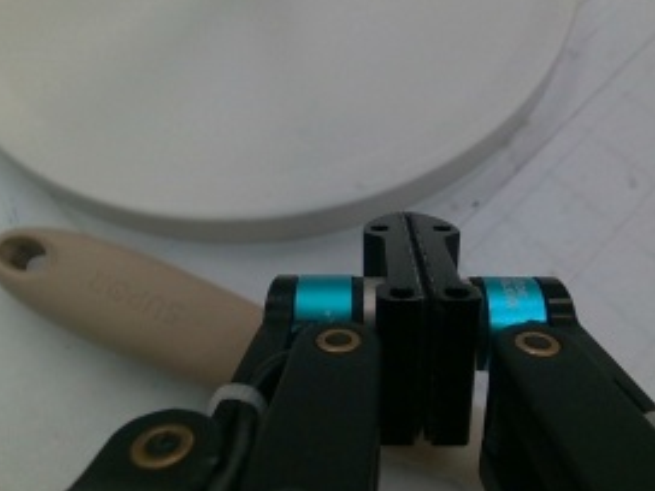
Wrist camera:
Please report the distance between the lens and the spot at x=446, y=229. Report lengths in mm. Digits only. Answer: 99
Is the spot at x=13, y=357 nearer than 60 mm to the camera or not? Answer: No.
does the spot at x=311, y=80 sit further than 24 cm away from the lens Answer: No.
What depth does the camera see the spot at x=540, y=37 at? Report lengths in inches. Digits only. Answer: 6.0
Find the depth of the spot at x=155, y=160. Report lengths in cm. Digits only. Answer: 14.4
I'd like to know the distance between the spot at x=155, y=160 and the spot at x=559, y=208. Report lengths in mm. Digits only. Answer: 112
